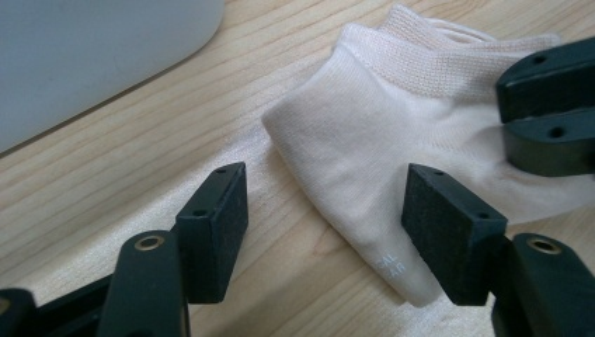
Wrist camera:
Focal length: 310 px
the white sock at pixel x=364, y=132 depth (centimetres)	9.5
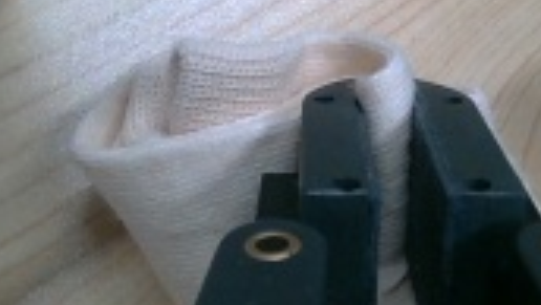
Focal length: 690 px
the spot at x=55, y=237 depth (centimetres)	11.8
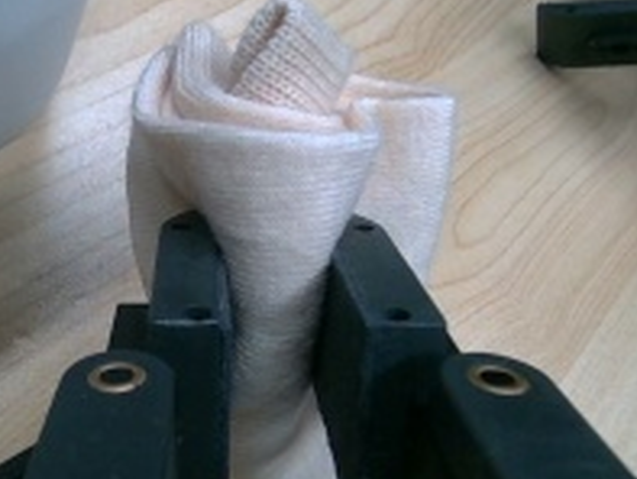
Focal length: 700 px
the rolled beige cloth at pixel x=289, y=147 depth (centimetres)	8.0
